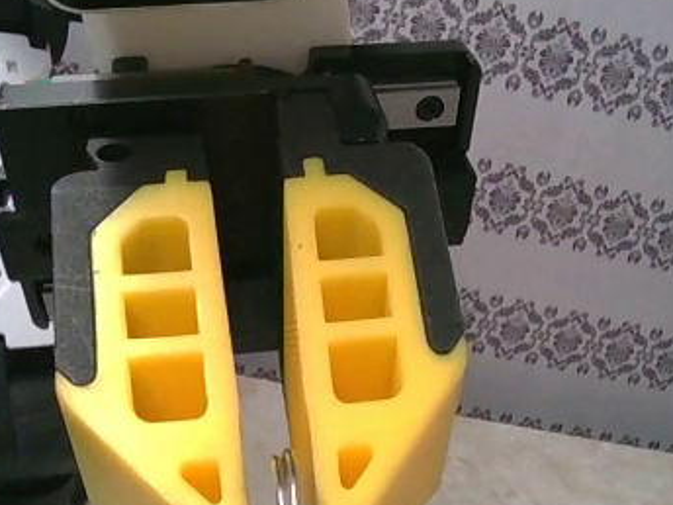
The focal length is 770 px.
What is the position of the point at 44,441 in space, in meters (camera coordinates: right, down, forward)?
(-0.153, 0.099, 0.392)

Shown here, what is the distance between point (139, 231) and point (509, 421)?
775 millimetres

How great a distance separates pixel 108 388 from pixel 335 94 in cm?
7.0

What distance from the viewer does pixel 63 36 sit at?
18.31 inches

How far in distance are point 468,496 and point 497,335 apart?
208mm

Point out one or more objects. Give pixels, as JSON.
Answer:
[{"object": "small silver split ring", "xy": [284, 488]}]

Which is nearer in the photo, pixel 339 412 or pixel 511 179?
pixel 339 412

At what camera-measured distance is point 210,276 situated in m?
0.119

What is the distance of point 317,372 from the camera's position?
0.111 m

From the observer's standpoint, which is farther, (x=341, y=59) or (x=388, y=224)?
(x=341, y=59)

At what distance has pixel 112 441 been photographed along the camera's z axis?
4.04 inches

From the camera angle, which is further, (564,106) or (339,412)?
(564,106)

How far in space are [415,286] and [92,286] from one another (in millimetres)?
50

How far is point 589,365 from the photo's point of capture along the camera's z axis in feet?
2.704

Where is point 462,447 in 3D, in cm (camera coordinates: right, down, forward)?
(11.4, 17.7, 70.2)

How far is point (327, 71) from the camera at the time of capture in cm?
16.0

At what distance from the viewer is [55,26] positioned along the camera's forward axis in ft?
1.509

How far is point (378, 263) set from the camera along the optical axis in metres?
0.123
